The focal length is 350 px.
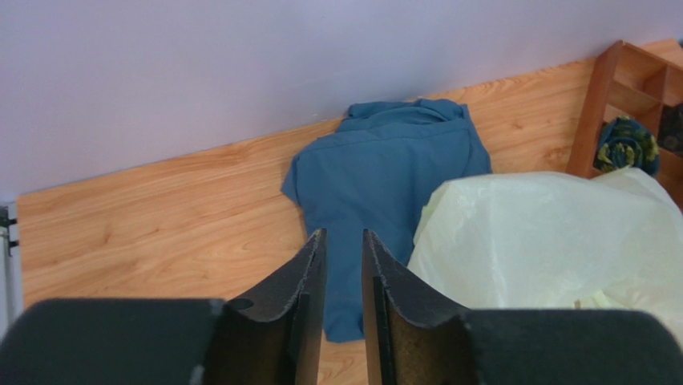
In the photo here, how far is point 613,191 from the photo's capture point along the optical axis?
1.109 feet

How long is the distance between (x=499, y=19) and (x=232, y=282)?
1.537ft

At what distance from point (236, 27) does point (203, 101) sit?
109mm

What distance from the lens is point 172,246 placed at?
437 millimetres

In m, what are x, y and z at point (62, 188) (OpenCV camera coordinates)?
(-0.370, -0.009, 0.444)

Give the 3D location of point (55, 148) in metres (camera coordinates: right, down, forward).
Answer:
(-0.326, -0.052, 0.383)

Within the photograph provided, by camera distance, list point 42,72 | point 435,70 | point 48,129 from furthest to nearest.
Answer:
point 435,70
point 48,129
point 42,72

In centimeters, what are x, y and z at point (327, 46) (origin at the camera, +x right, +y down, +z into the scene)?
(-2.1, -16.2, 37.6)

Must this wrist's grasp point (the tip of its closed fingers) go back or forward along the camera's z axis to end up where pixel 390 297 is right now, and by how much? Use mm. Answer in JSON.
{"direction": "back", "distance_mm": 71}

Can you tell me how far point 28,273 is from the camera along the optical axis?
0.41 metres

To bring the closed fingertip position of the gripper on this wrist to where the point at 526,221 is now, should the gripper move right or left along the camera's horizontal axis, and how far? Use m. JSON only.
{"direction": "right", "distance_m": 0.162}

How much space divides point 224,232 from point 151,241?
0.09 meters

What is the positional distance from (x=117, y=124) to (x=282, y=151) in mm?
199

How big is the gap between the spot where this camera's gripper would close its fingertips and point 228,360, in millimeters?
117

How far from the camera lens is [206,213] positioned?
1.492ft

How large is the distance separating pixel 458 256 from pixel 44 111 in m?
0.41

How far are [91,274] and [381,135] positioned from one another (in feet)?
1.31

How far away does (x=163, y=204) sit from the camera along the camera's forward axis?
0.45 metres

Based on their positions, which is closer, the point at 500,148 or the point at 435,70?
the point at 435,70

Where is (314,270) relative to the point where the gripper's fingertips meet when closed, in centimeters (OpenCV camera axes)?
(-0.8, 0.4, -4.7)

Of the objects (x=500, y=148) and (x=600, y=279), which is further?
(x=500, y=148)

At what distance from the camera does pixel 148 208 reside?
0.45 metres

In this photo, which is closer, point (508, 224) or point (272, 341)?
point (272, 341)

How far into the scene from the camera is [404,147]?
0.46 metres

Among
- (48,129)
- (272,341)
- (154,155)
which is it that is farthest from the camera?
(154,155)

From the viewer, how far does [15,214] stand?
0.43 metres

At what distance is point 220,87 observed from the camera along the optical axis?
380 mm
